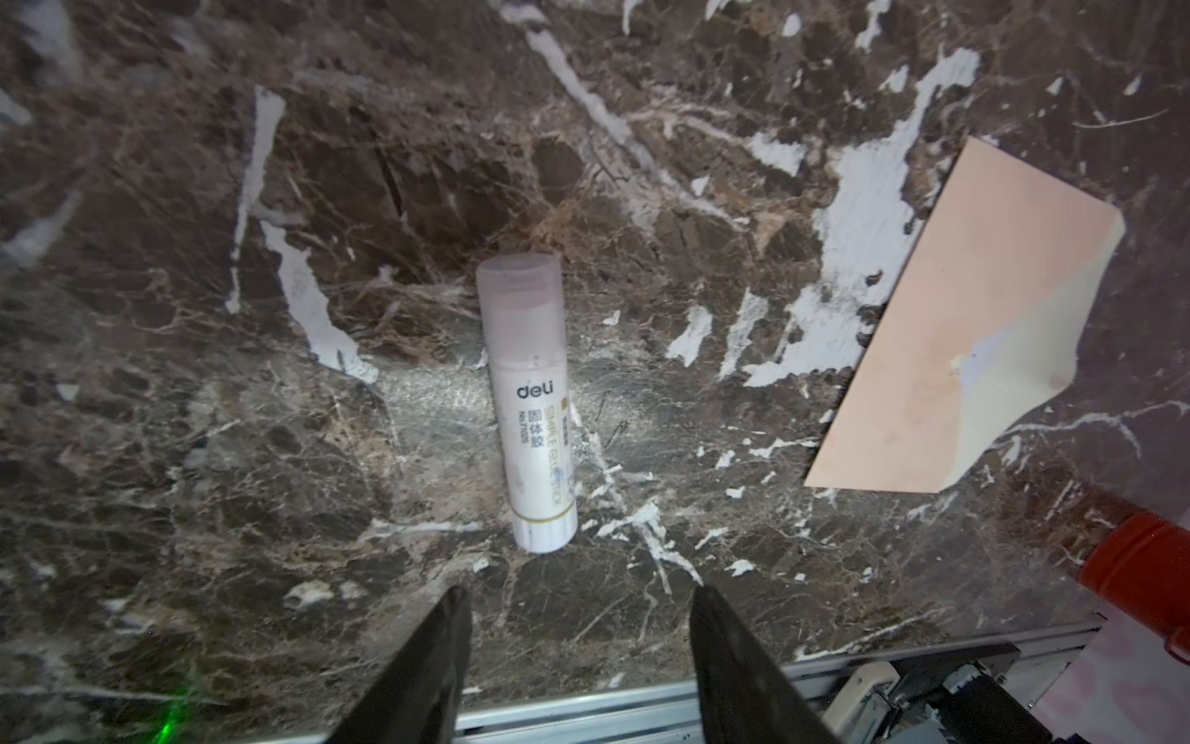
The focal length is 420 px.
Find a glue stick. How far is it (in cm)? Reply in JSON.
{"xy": [518, 280], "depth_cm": 11.5}
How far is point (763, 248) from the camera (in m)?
0.162
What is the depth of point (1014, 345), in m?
0.227
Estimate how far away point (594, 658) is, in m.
0.233
